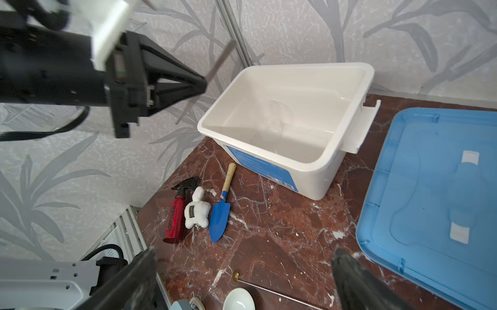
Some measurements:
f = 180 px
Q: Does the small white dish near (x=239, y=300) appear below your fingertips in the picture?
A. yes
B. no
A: A
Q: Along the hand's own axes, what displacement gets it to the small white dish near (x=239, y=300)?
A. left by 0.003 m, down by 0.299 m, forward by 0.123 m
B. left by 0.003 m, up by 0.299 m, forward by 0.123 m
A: A
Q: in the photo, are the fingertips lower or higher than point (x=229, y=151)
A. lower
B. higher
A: A
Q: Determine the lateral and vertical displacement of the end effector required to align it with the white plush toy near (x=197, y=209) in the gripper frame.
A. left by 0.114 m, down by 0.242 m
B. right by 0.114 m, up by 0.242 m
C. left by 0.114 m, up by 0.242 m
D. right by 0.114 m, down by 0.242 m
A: A
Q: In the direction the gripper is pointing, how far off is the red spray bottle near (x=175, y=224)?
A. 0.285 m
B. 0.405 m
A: A
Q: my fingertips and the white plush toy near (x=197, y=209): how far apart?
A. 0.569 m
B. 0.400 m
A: B
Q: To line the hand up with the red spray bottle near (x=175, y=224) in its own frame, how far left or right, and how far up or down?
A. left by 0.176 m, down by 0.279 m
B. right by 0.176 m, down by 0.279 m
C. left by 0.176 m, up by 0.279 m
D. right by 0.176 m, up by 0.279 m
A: A
